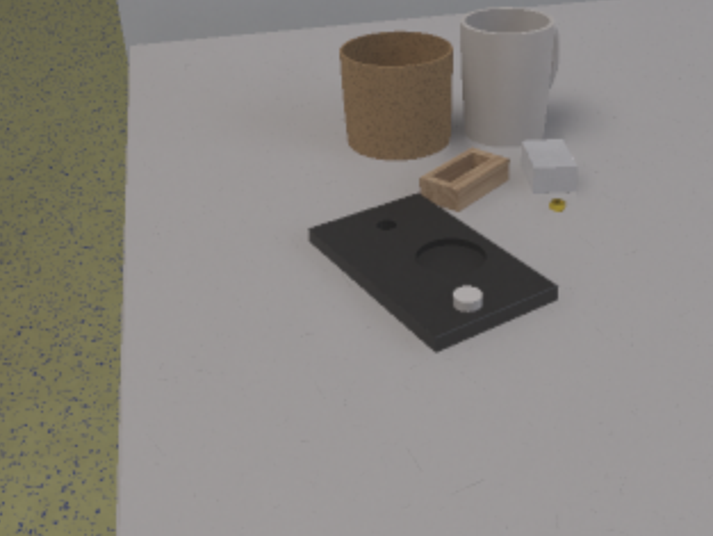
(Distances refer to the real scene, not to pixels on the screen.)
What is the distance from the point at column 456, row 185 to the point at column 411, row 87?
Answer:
9.2 cm.
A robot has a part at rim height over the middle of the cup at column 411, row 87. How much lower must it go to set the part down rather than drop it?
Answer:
6.8 cm.
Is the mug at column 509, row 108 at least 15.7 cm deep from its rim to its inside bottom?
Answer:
No.
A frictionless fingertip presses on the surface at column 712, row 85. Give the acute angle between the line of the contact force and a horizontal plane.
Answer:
90 degrees.
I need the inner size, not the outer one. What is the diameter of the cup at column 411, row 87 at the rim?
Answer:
8.1 cm.
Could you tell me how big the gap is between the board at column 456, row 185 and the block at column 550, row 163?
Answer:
1.2 cm.
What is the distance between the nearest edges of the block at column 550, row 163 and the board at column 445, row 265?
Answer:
7.3 cm.
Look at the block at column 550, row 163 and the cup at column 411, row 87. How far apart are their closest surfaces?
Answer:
6.4 cm.
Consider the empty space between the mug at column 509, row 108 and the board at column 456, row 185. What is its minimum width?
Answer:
4.0 cm.
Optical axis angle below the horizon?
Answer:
32 degrees.
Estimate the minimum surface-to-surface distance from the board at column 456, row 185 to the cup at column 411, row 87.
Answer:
3.6 cm.
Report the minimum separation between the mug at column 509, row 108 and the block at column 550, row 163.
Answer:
3.2 cm.
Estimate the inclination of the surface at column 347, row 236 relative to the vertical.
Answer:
90 degrees.
